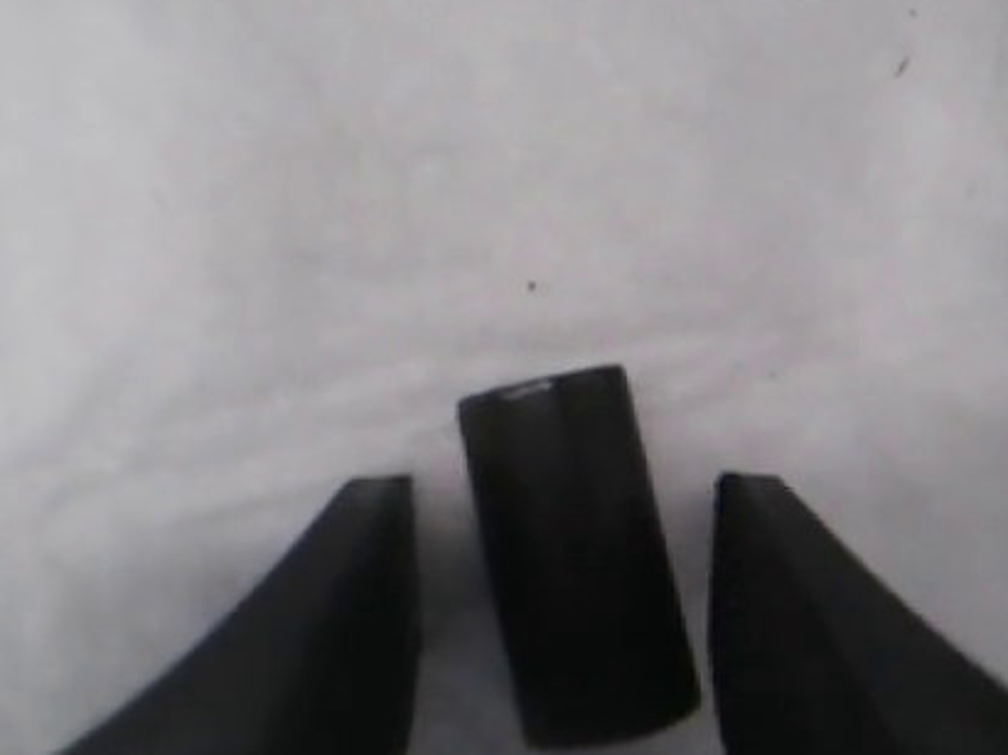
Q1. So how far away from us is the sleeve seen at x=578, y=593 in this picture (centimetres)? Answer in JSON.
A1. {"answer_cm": 10.8}

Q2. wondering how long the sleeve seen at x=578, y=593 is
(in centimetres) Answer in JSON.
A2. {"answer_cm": 3.2}

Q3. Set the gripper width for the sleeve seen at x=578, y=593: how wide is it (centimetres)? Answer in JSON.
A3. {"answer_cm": 1.7}

